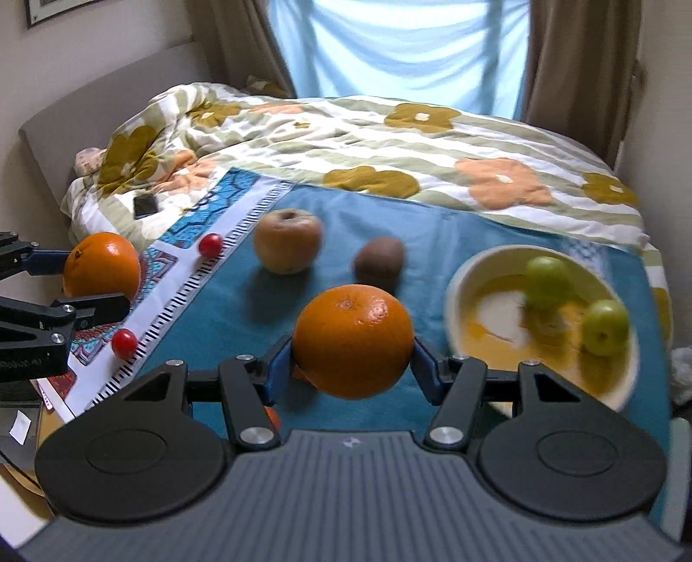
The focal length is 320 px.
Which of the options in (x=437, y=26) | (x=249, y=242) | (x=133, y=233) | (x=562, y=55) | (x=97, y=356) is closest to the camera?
(x=97, y=356)

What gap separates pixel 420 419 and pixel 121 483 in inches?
8.71

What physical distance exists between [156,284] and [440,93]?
1.495m

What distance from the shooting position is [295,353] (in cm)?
12.5

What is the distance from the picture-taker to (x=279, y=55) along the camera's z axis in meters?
1.408

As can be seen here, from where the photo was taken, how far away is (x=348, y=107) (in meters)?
1.184

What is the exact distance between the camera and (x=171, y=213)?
76.3 centimetres

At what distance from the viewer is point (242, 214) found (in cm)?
41.9

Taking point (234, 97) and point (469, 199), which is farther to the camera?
point (234, 97)

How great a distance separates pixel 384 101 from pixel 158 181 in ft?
2.999

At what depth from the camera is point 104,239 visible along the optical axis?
14.4 centimetres

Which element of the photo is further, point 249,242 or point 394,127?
point 394,127

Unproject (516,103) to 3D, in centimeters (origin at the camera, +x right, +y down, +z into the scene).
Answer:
(78.8, -77.1, 124.3)

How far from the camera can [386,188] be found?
77.0 cm

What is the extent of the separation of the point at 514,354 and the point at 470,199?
562mm

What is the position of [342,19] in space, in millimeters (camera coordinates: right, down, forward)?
(-38, -1200, 1235)

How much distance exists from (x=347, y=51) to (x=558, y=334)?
1.589 meters

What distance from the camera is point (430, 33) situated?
1.168 m

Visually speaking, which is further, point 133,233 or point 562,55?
point 562,55

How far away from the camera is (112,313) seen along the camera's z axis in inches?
5.16

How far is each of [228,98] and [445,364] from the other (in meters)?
1.568

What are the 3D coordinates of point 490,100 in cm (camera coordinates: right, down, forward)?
(67.8, -80.0, 130.2)

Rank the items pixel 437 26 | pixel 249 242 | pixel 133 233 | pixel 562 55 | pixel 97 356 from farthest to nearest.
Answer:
1. pixel 437 26
2. pixel 562 55
3. pixel 133 233
4. pixel 249 242
5. pixel 97 356
